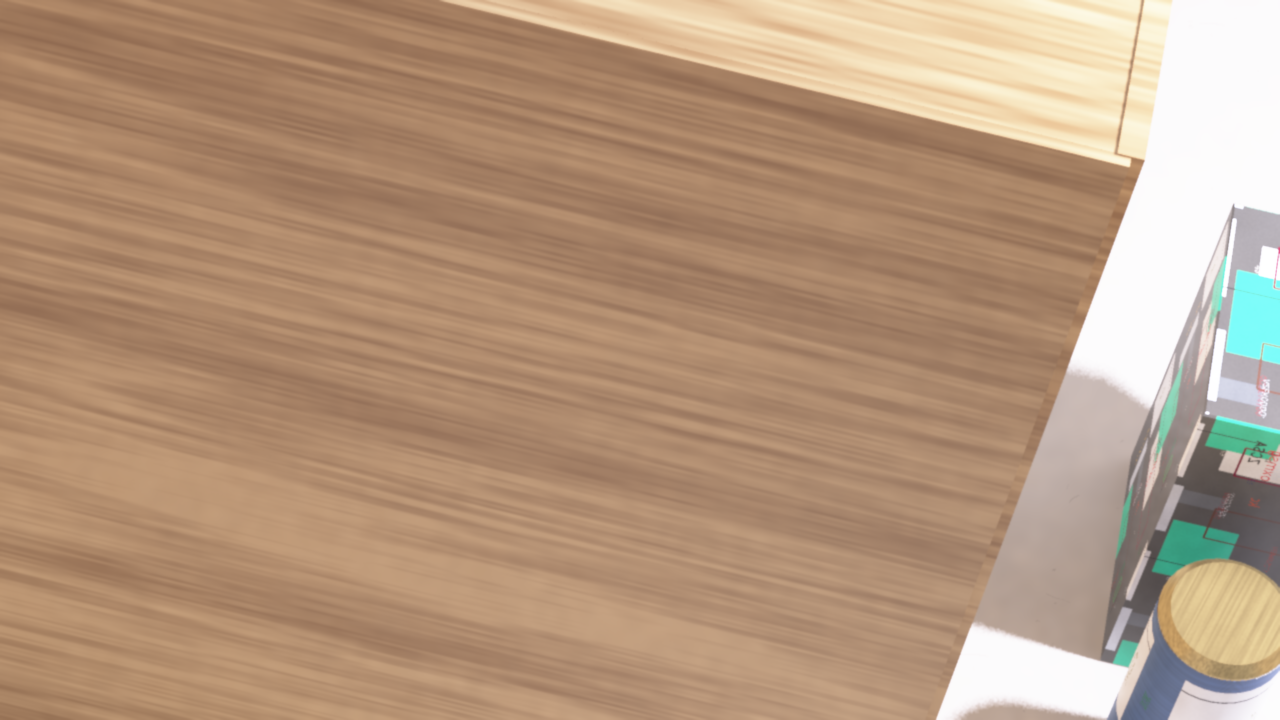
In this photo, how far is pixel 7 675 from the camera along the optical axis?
6.054 feet

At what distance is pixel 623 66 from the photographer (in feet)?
4.864

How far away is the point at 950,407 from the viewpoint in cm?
159.1

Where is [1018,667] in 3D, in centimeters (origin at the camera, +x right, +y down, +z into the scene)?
(15.2, 12.4, 201.7)

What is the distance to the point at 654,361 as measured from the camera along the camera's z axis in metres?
1.602

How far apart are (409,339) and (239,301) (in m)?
0.056

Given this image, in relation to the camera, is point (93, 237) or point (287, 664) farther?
point (287, 664)

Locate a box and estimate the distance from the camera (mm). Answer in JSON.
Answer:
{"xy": [1208, 436], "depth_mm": 1883}

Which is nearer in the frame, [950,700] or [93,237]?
[93,237]

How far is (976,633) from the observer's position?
6.637 feet

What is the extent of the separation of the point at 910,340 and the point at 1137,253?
1.935ft

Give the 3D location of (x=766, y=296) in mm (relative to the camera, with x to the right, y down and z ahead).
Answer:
(39, -20, 1562)

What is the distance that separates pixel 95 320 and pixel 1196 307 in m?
0.514

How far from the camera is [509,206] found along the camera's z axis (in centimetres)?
155.0

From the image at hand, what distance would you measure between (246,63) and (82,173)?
90 mm

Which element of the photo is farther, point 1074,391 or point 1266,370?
point 1074,391

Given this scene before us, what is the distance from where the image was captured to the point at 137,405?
1.681 metres

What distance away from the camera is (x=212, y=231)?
1591 mm
